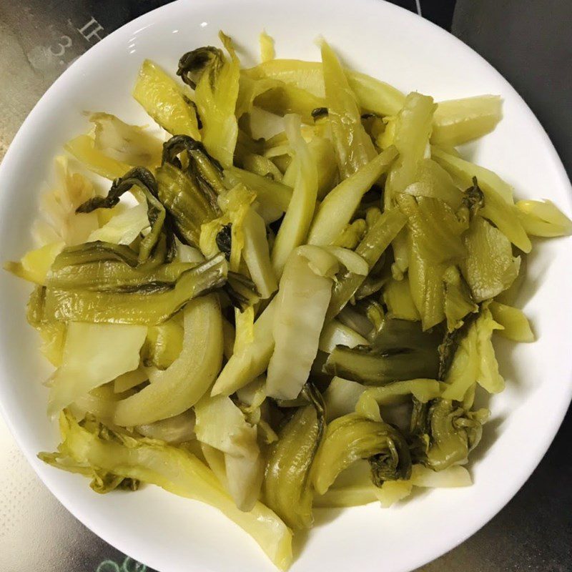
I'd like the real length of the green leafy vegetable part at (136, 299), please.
6.6cm
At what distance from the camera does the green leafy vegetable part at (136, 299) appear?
31.5cm
